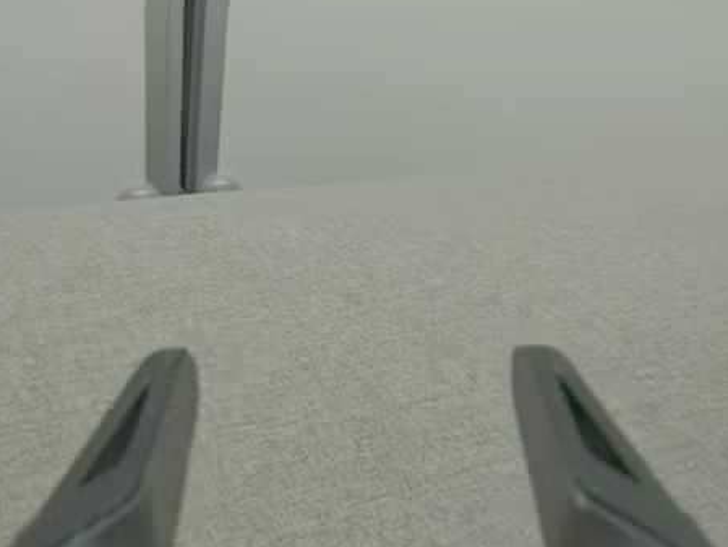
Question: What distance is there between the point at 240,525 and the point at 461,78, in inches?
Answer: About 24.2 inches

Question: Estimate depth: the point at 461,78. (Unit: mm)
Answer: About 751 millimeters

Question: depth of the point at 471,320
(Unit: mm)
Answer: About 299 millimeters

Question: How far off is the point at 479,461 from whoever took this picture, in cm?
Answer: About 23.3 centimeters

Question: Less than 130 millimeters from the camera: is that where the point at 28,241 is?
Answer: No

